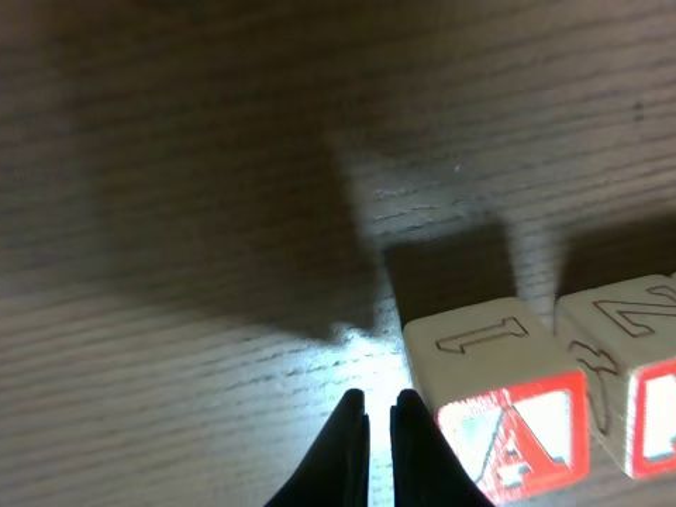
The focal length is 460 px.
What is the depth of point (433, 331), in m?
0.102
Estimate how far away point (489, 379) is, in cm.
8.6
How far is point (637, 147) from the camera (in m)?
0.101
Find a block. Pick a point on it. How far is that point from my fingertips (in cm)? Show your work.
Where the fingertips would meet: at (372, 415), depth: about 9.5 cm
Block: at (500, 382), depth: about 8.5 cm
Ahead = object depth - fingertip depth = 8.5 - 9.5 = -1.0 cm
Right of the fingertips: about 2.4 cm
Down from the fingertips: about -1.0 cm
Straight-line distance = sqrt(ahead^2 + right^2 + down^2) = sqrt((-1.0)^2 + 2.4^2 + (-1.0)^2) = 2.8 cm
